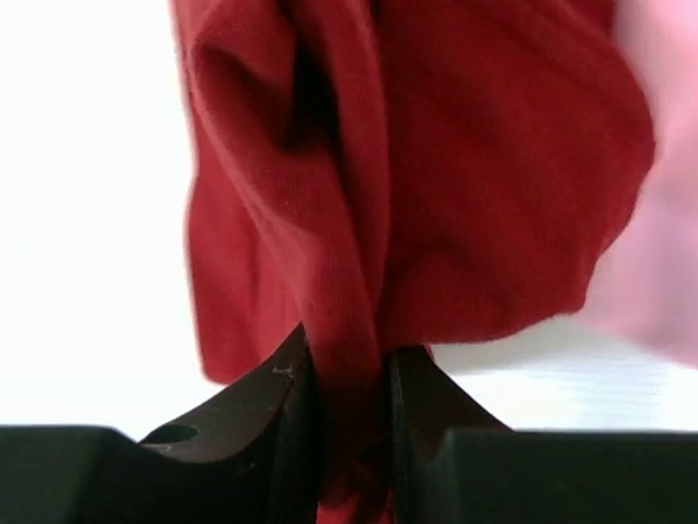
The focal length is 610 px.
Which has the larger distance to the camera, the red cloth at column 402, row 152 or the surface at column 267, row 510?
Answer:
red cloth at column 402, row 152
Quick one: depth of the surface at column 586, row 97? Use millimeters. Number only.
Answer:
170
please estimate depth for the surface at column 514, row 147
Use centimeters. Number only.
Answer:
15.9
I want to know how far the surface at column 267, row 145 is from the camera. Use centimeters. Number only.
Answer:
10.6
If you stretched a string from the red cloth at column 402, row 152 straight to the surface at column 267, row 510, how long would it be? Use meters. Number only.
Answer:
0.104
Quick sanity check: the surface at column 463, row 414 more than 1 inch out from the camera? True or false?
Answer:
True
